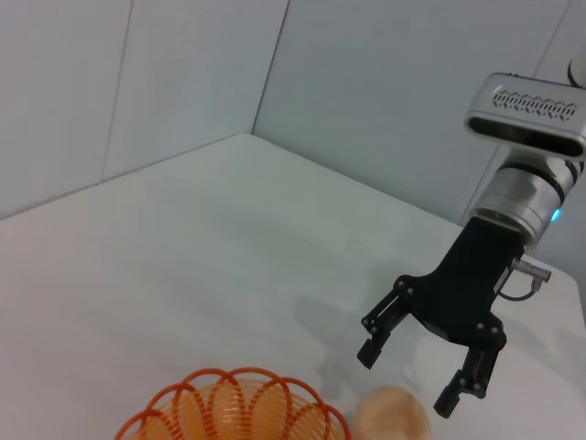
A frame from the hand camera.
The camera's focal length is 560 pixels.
**From where this photo was taken, how far away is the surface at (209,171) in centimeters?**
Approximately 80.1 cm.

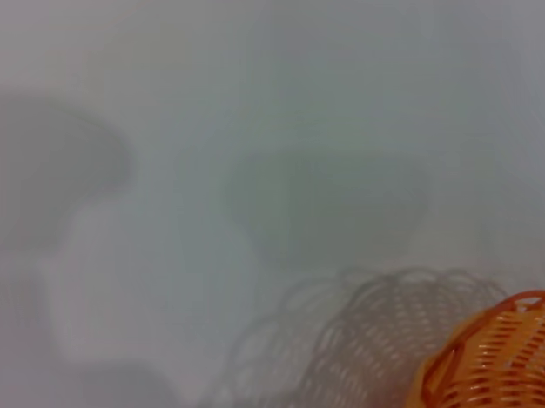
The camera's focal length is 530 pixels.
**From where this photo was taken, how far away is the surface at (223,354) in centimeters?**
Approximately 19.2 cm.

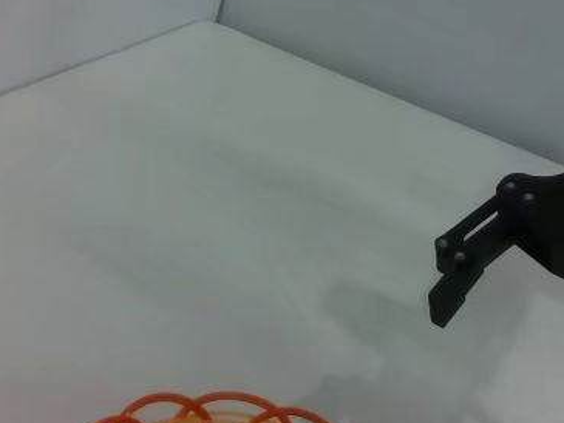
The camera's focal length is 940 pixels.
**From where this photo was taken, how far away is the surface at (221,90) in centimeters?**
Approximately 84.7 cm.

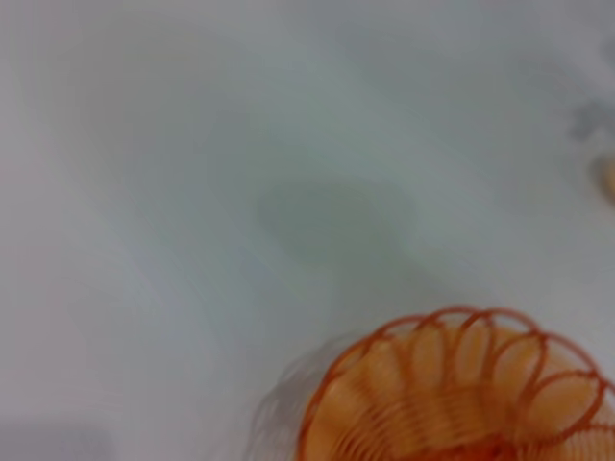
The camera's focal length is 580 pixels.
**From where this photo was taken, how far away is the surface at (200,264) in centimeters?**
Approximately 33.3 cm.

